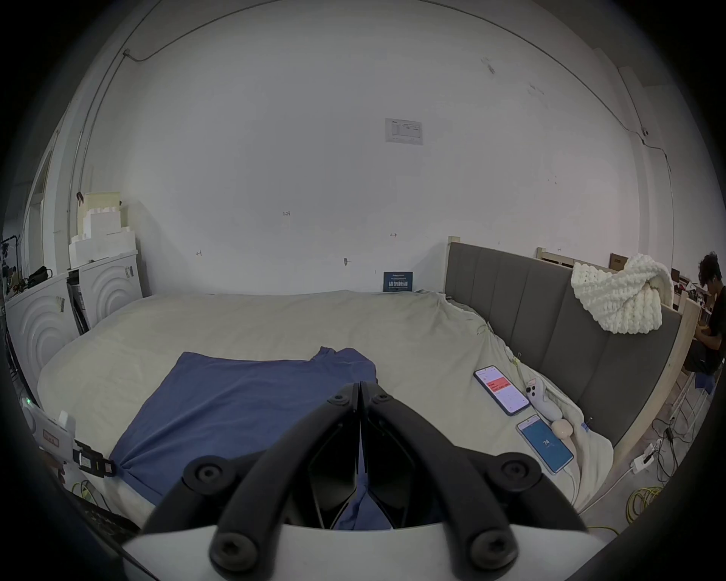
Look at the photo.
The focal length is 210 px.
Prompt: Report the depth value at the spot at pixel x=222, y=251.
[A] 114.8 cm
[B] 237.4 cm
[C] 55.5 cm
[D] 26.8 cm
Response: A

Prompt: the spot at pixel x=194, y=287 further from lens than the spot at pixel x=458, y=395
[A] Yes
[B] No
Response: A

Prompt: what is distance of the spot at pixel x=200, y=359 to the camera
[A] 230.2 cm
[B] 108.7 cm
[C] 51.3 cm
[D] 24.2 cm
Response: C

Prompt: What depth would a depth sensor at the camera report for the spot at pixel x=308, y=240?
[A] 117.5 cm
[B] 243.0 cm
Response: A

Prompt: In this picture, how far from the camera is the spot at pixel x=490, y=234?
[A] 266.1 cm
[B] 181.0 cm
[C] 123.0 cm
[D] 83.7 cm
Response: C

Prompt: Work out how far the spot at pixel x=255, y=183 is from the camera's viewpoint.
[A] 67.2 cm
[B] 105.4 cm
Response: B

